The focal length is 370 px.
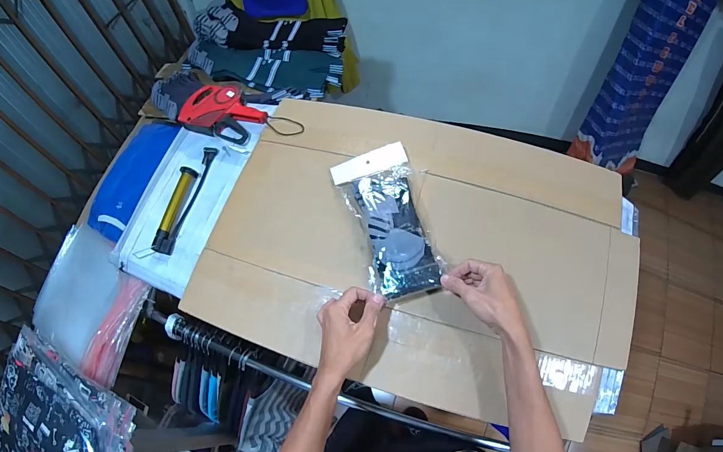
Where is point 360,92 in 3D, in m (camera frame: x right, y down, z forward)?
(-0.003, -0.679, 1.807)

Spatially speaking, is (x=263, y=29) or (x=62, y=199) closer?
(x=263, y=29)

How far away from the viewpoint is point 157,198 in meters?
0.725

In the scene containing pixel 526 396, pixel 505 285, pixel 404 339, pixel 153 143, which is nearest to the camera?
pixel 526 396

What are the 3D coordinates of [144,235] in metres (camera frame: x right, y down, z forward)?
(-0.455, 0.012, 0.688)

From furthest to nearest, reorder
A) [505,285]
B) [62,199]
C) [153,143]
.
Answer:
[62,199] > [153,143] > [505,285]

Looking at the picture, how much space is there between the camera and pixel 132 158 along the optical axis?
3.085 feet

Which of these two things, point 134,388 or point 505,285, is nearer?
point 505,285

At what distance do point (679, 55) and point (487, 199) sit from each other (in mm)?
1288

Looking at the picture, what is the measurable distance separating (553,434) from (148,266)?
76.5 cm

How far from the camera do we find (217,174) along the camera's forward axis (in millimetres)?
743

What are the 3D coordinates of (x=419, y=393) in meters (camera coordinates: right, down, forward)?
(0.086, 0.244, 0.503)

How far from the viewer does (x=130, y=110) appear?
1.633 metres

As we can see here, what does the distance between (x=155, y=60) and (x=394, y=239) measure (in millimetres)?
1852

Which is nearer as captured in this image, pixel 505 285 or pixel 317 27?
pixel 505 285

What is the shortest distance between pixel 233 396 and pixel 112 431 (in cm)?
38.4

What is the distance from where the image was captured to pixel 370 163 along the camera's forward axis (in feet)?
2.194

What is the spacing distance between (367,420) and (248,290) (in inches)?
14.32

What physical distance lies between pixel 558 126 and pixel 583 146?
1.014 ft

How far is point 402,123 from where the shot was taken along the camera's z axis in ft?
2.337

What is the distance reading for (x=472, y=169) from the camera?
25.61 inches

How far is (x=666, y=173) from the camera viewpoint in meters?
1.502

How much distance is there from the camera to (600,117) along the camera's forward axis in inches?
49.12
